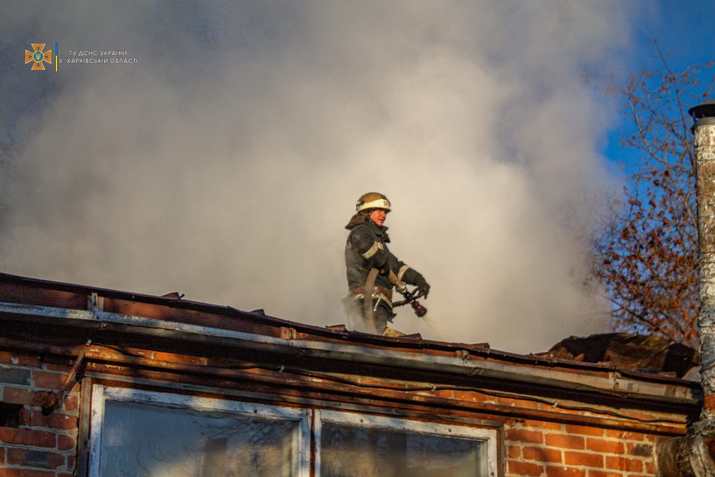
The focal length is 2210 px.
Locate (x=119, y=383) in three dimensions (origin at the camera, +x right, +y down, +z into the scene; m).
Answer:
(-1.42, 0.86, 13.20)

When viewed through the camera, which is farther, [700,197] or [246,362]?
[700,197]

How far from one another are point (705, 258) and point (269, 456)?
14.2 feet

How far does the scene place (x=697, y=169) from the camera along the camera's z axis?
1728 centimetres

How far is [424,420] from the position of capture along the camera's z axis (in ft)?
48.9

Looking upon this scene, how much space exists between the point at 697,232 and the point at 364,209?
690cm

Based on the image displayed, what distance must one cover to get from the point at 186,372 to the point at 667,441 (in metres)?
4.08

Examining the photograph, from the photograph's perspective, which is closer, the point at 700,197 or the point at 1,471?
the point at 1,471

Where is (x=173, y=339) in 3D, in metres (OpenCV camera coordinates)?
(-1.09, 0.60, 13.15)

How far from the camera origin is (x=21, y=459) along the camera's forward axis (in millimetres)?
12328

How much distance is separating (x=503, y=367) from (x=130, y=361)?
287 centimetres

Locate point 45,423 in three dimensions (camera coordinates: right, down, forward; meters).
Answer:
(-1.77, 1.05, 12.57)

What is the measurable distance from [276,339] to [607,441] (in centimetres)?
318

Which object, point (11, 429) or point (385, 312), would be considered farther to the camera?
point (385, 312)

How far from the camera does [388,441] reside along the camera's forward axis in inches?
577

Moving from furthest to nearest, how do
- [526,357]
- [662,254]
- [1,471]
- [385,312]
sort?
[662,254] → [385,312] → [526,357] → [1,471]

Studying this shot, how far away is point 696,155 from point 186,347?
549 centimetres

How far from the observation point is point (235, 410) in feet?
45.3

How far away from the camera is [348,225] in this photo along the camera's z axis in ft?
76.7

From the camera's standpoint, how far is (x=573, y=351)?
16.9m

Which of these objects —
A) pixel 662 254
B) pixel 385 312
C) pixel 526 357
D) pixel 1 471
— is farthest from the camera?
pixel 662 254

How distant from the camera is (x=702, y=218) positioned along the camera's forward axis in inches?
666

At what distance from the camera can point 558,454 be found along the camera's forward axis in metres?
15.4
